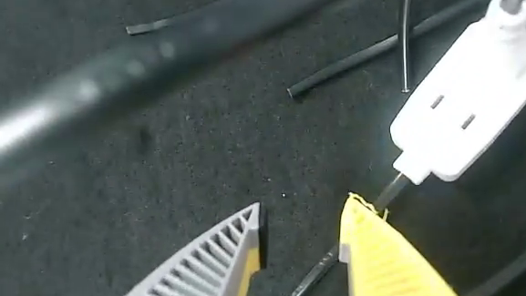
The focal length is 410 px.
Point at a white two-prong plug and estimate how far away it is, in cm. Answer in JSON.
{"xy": [493, 68], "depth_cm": 12.9}
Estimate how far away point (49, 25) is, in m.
0.242
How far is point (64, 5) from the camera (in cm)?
24.2
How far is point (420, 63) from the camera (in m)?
0.167
